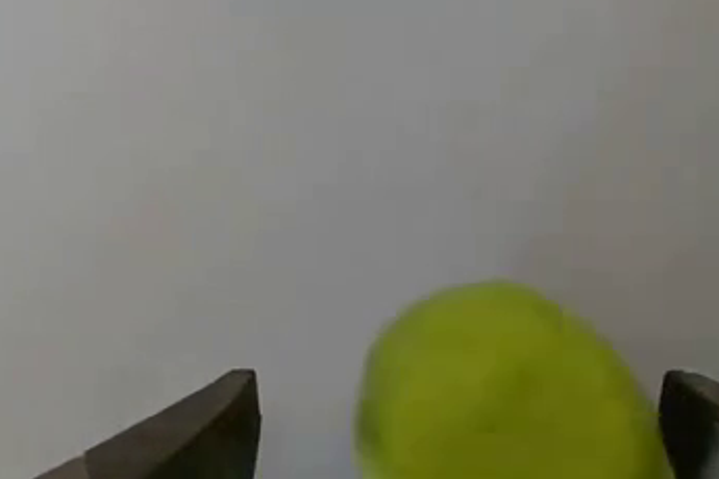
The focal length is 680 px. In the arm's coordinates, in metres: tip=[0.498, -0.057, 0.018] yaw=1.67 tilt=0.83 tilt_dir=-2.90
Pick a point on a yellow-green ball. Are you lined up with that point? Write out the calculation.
Yellow-green ball: pixel (511, 461)
Spot straight below the gripper: (464, 399)
Error right in the picture: about 0.007 m
Error up in the picture: about -0.012 m
Picture right, in the arm's axes = (cos(yaw), sin(yaw)) = (cos(1.67), sin(1.67)) = (-0.099, 0.995)
Picture up, in the arm's axes = (-sin(yaw), cos(yaw)) = (-0.995, -0.099)
Move = error right * picture right + error up * picture up = 0.007 * (-0.099, 0.995) + (-0.012) * (-0.995, -0.099) = (0.011, 0.008) m
Target = tip + move = (0.498, -0.057) + (0.011, 0.008) = (0.509, -0.049) m
Length of the move = sqrt(0.011^2 + 0.008^2) = 0.014 m
Lined up (within 0.02 m)? 0.014 < 0.02, so yes
